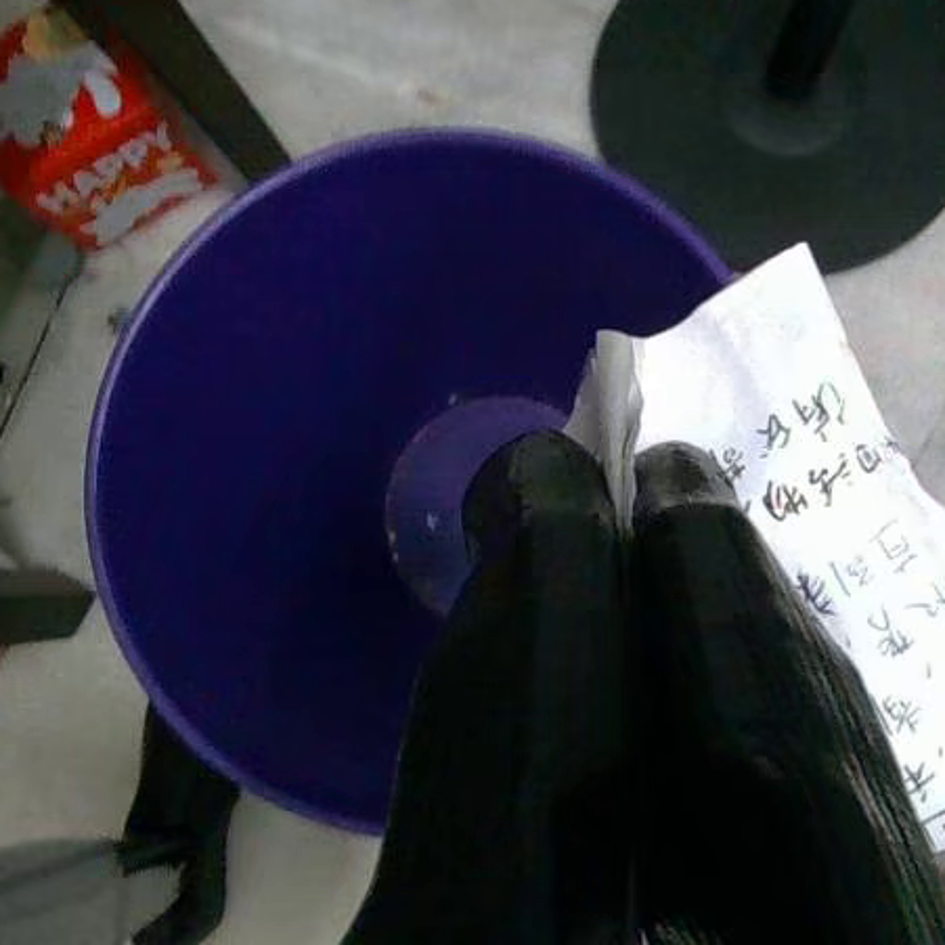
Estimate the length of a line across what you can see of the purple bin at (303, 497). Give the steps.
True span: about 24.6 cm
Opposite edges: (164, 718), (530, 141)
Apparent span = sqrt((530 - 164)^2 + (718 - 141)^2) = 683 px
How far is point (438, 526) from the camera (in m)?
0.58
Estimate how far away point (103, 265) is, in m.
0.64
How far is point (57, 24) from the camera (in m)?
0.54
